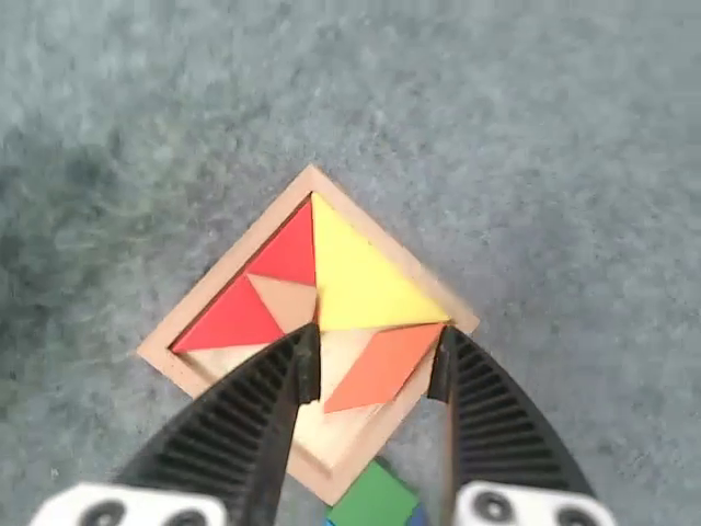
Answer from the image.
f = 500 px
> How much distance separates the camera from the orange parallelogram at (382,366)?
About 25.9 cm
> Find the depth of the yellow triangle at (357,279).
About 26.1 cm
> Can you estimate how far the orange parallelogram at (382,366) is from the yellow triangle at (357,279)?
About 4.7 cm
